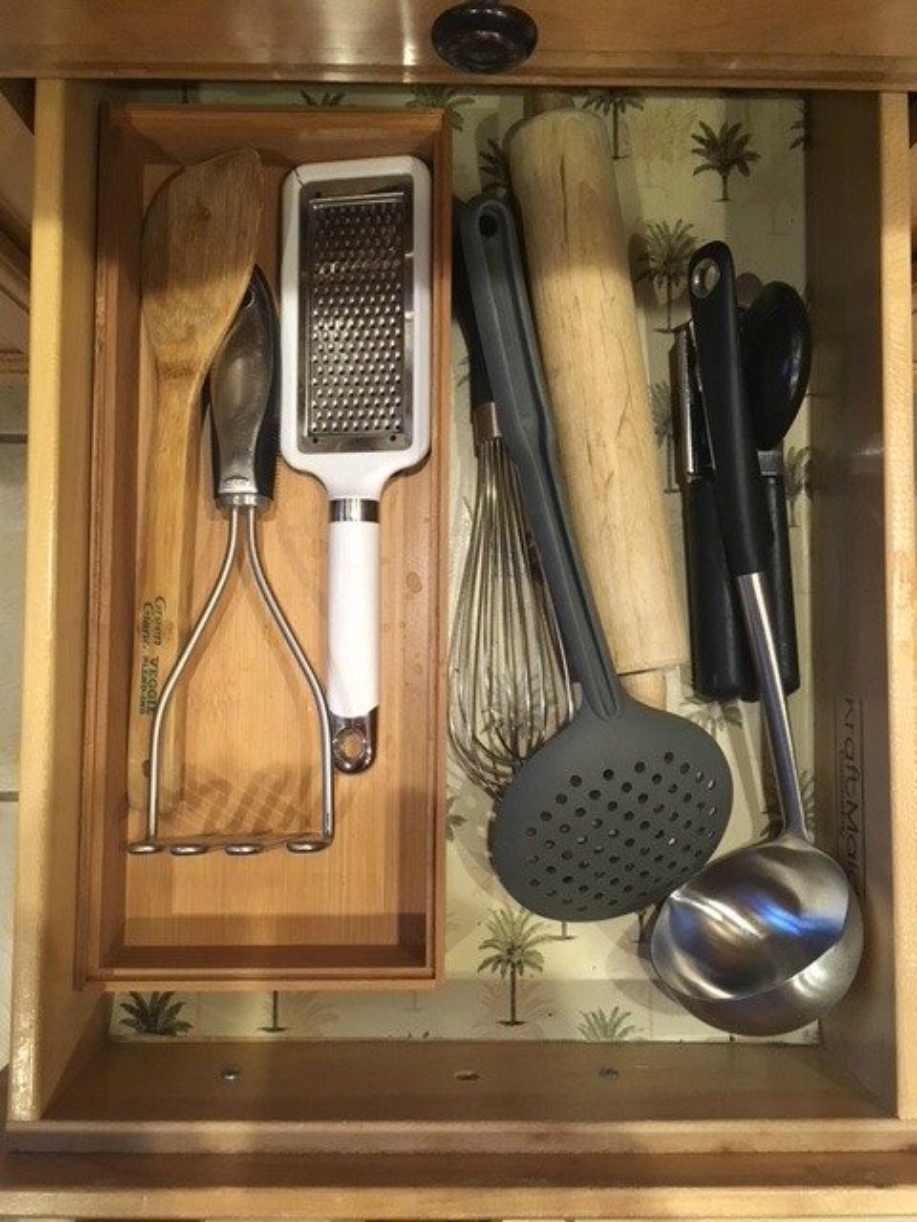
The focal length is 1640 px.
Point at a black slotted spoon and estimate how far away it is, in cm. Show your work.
Pixel: (610, 747)
Opposite edges: (484, 197), (633, 907)
Span in pixels = sqrt((633 - 484)^2 + (907 - 197)^2) = 725 px
Real span: about 30.7 cm
Depth = focal length * real span / span in pixels = 1640 * 30.7 / 725 = 69.4 cm
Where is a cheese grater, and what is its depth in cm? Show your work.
Pixel: (356, 386)
Opposite edges: (350, 770), (356, 163)
Span in pixels = sqrt((356 - 350)^2 + (770 - 163)^2) = 607 px
Real span: about 26.5 cm
Depth = focal length * real span / span in pixels = 1640 * 26.5 / 607 = 71.6 cm
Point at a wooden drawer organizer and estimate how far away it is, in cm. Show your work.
Pixel: (247, 655)
Opposite edges: (239, 113), (277, 984)
Span in pixels = sqrt((277 - 239)^2 + (984 - 113)^2) = 872 px
Real span: about 38.7 cm
Depth = focal length * real span / span in pixels = 1640 * 38.7 / 872 = 72.8 cm
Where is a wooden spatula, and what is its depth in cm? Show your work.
Pixel: (180, 350)
Opposite edges: (134, 808), (209, 161)
Span in pixels = sqrt((209 - 134)^2 + (808 - 161)^2) = 651 px
Real span: about 28.1 cm
Depth = focal length * real span / span in pixels = 1640 * 28.1 / 651 = 70.8 cm
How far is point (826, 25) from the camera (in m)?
0.606
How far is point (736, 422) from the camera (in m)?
0.697
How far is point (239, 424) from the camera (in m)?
0.708
